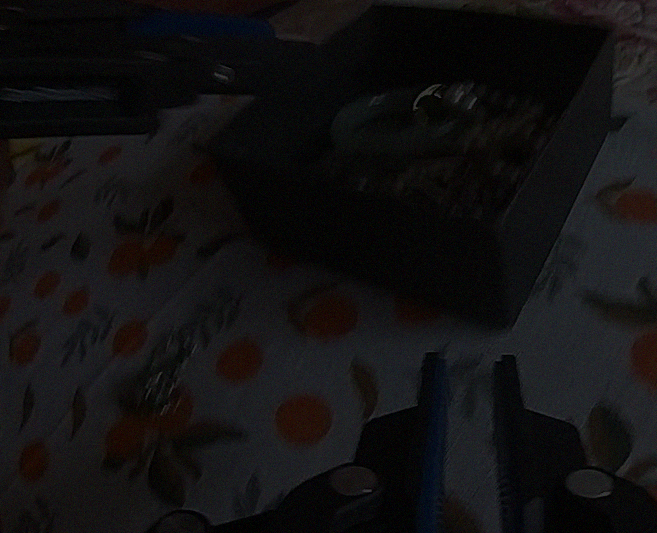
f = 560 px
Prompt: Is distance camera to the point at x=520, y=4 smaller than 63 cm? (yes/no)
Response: No

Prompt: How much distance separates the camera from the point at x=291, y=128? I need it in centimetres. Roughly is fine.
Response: About 25 cm

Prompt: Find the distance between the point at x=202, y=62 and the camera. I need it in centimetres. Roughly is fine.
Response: About 15 cm

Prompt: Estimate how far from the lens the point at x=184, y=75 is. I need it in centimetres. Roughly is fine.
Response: About 14 cm

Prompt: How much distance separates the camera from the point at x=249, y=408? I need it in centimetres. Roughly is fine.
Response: About 20 cm

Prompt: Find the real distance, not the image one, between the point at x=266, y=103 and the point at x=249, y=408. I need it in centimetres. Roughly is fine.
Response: About 12 cm

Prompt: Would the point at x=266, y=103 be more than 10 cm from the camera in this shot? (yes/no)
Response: Yes

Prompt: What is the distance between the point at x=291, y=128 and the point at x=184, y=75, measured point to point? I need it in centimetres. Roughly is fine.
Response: About 11 cm

